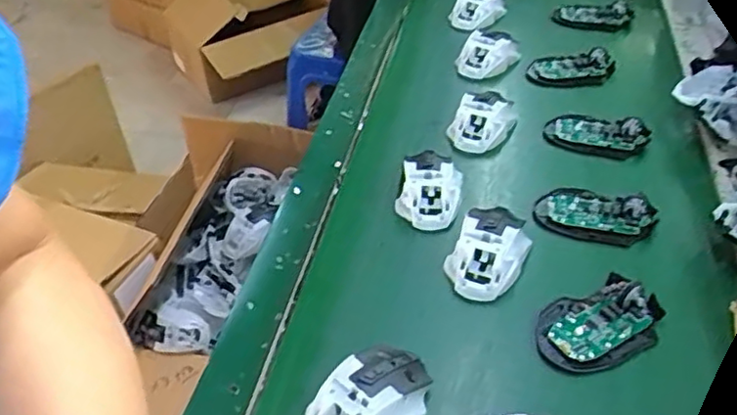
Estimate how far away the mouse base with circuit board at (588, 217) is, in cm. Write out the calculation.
Opposite edges: (532, 211), (658, 221)
True span ≈ 12.7 cm
Span in the image = √((658 − 532)² + (221 − 211)²) = 126 px
Focal length ≈ 660 px
Distance from the camera = focal length × true span / span in the image = 660 × 12.7 / 126 = 66.5 cm
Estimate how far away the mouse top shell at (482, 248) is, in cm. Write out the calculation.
Opposite edges: (507, 209), (466, 299)
True span ≈ 9.4 cm
Span in the image = √((507 − 466)² + (299 − 209)²) = 99 px
Distance from the camera = focal length × true span / span in the image = 660 × 9.4 / 99 = 62.7 cm
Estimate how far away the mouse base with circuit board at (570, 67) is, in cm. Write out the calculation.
Opposite edges: (528, 79), (615, 62)
True span ≈ 11.8 cm
Span in the image = √((615 − 528)² + (79 − 62)²) = 89 px
Distance from the camera = focal length × true span / span in the image = 660 × 11.8 / 89 = 87.5 cm
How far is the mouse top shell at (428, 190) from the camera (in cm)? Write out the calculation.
Opposite edges: (428, 150), (428, 231)
True span ≈ 8.5 cm
Span in the image = 231 − 150 = 81 px
Distance from the camera = focal length × true span / span in the image = 660 × 8.5 / 81 = 69.3 cm
